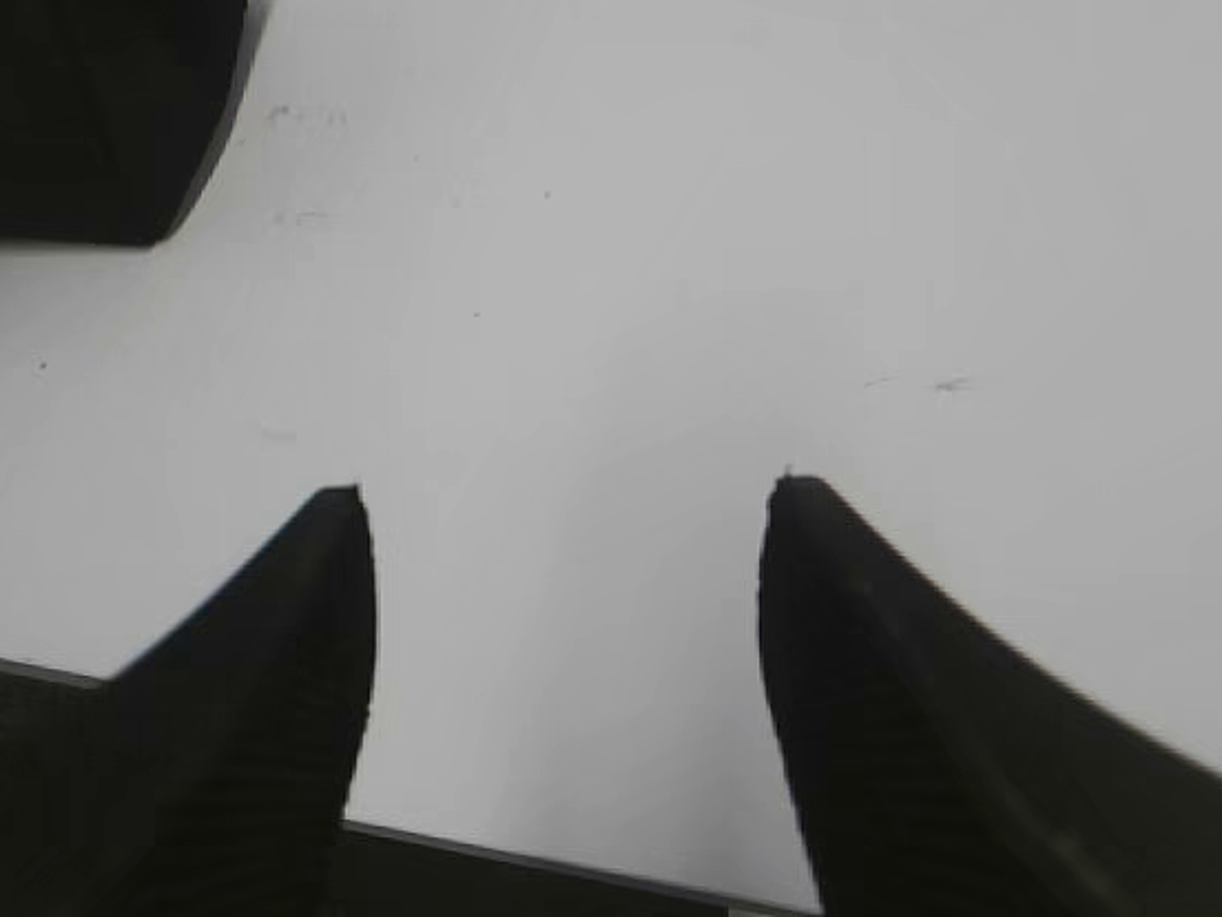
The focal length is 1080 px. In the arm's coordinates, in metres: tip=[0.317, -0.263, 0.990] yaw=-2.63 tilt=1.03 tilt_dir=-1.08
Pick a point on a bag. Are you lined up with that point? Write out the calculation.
Bag: at (52, 34)
Going straight down, the gripper lands at: (537, 883)
Gap right in the image ≈ -0.139 m
Gap up in the image ≈ 0.200 m
Image right, in the arm's axes = (cos(yaw), sin(yaw)) = (cos(-2.63), sin(-2.63)) = (-0.872, -0.490)
Image up, in the arm's axes = (-sin(yaw), cos(yaw)) = (0.490, -0.872)
Move = gap right × image right + gap up × image up = -0.139 × (-0.872, -0.490) + 0.200 × (0.490, -0.872) = (0.219, -0.106) m
New position = tip + move = (0.317, -0.263) + (0.219, -0.106) = (0.536, -0.369) m
Distance to move = √(0.219² + (-0.106)²) = 0.243 m
Lined up (within 0.02 m)? 0.243 ≥ 0.02, so no
